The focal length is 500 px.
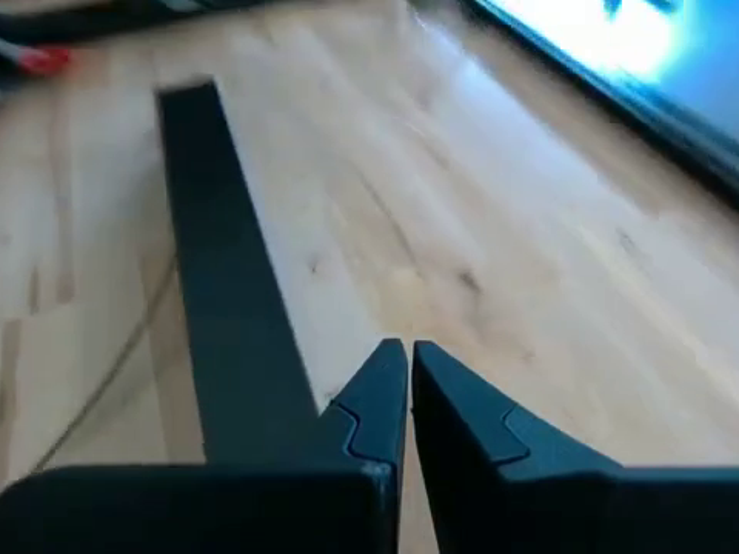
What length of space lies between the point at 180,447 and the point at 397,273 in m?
0.167

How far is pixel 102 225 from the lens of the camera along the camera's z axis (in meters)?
0.371

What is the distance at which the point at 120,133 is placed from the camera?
0.447 meters

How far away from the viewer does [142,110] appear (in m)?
0.471

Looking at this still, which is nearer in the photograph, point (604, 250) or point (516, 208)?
point (604, 250)

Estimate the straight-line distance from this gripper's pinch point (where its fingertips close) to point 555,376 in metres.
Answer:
0.203

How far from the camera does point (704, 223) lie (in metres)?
0.358

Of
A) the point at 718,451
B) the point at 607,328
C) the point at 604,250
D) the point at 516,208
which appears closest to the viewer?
the point at 718,451

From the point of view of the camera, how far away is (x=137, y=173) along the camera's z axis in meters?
0.410

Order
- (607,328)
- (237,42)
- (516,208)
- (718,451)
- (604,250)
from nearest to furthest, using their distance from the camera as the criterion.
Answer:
(718,451)
(607,328)
(604,250)
(516,208)
(237,42)

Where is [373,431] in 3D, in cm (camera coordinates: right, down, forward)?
(0.0, 2.0, 6.5)

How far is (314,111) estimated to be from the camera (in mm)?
461

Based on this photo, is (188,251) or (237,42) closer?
(188,251)

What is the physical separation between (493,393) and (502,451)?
18 mm

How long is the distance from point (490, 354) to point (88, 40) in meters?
0.569

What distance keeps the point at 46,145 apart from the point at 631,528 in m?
0.523

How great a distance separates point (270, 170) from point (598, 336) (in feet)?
0.895

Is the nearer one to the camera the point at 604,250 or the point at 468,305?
the point at 468,305

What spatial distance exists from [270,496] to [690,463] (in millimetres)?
287

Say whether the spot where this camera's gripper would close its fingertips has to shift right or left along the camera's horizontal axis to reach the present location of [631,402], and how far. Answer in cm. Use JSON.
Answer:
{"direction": "right", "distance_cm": 13.4}

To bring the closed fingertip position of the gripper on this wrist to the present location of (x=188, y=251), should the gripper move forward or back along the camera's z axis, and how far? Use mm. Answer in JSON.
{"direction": "forward", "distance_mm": 161}

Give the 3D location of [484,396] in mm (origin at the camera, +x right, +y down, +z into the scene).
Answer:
(18, 18, 77)

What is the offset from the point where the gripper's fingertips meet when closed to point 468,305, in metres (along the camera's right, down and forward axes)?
(0.053, -0.001, 0.208)

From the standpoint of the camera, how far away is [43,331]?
0.311 meters

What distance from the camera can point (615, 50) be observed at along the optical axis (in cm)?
53.0

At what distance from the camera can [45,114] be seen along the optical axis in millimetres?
471

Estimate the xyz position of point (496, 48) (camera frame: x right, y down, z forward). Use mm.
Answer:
(135, -242, 529)
